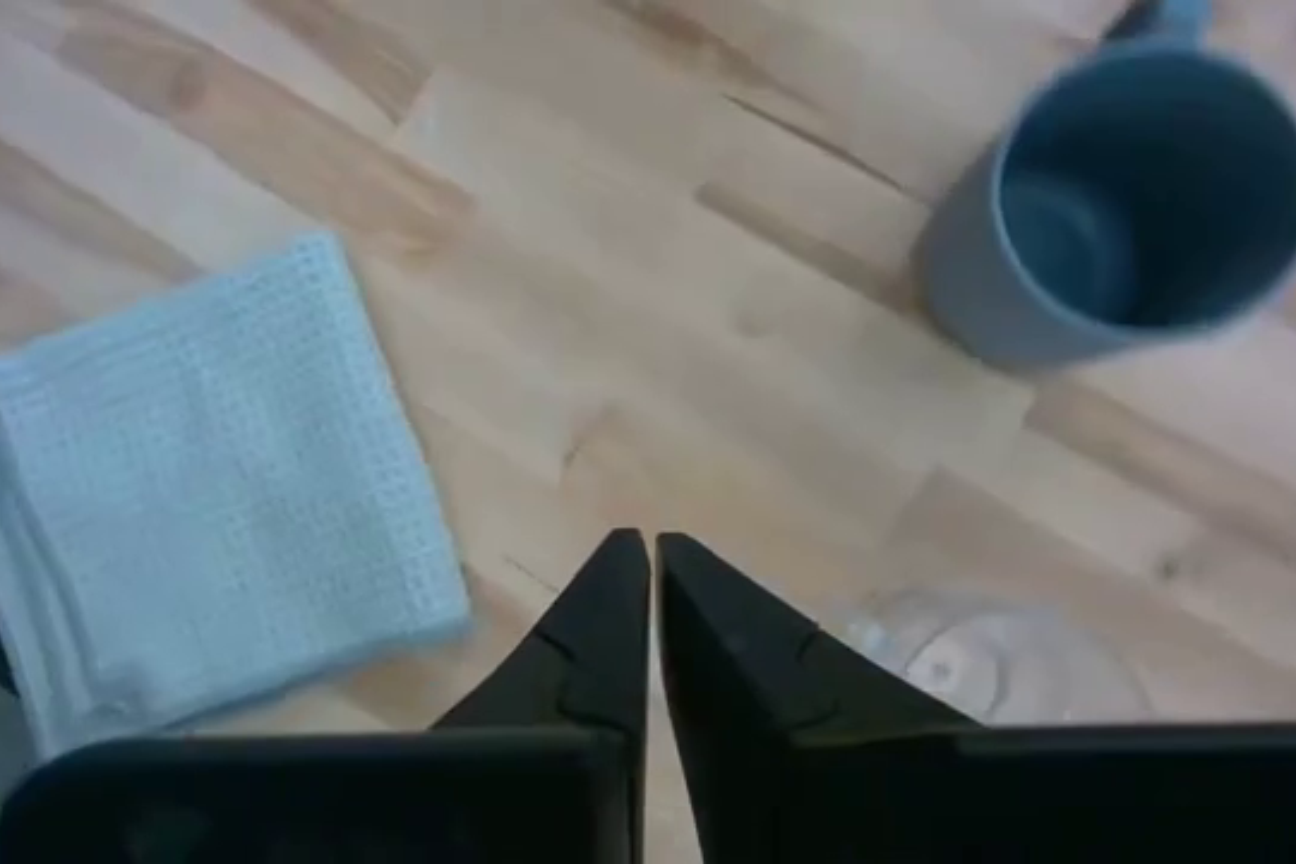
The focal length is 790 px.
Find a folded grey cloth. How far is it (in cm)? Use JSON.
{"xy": [193, 505], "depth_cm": 32.5}
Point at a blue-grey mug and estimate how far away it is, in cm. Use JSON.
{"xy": [1138, 205], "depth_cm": 27.5}
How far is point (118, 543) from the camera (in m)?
0.328
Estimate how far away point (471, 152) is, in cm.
33.4
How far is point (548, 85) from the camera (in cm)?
33.1
